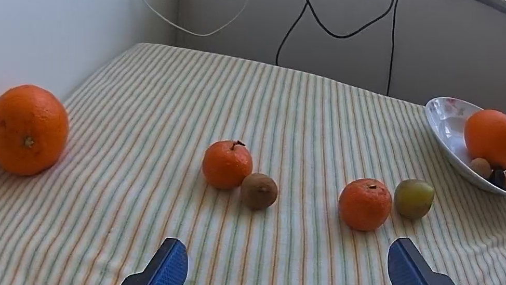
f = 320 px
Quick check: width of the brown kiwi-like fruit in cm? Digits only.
2.5
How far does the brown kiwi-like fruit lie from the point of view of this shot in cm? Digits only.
21.1
